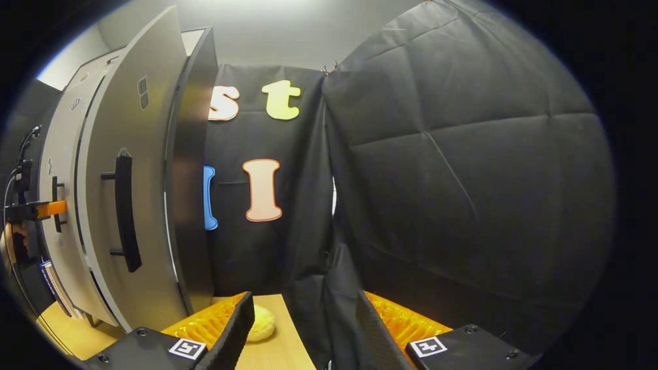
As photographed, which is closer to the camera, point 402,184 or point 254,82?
point 402,184

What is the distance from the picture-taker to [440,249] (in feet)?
1.53

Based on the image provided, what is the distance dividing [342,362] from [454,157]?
1273 millimetres

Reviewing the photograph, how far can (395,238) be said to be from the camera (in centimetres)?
64.6

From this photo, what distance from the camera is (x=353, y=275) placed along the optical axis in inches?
37.25

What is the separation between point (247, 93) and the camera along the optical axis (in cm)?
97.7

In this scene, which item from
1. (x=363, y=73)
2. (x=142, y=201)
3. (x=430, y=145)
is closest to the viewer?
(x=142, y=201)

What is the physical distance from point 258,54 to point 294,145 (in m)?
0.78

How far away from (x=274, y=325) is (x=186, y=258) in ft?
1.31

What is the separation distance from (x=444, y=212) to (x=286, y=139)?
84.3 centimetres

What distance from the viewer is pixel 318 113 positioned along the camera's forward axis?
114.6cm

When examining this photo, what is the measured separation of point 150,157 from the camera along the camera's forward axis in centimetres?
27.1

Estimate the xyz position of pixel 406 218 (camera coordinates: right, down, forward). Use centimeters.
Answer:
(23.5, 10.8, 58.8)

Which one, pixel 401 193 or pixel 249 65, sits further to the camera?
pixel 249 65

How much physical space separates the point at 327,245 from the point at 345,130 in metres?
0.67

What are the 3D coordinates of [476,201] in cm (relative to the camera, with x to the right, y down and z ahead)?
(33.0, 2.9, 37.9)

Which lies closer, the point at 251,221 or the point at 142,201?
the point at 142,201

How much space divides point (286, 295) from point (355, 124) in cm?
103.1

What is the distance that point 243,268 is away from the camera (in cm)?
89.2

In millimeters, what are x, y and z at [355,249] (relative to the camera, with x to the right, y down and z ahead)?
(130, 342, 936)

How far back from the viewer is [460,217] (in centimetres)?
41.4

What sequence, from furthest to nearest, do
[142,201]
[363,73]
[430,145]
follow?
[363,73], [430,145], [142,201]

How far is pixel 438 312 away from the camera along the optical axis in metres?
0.43
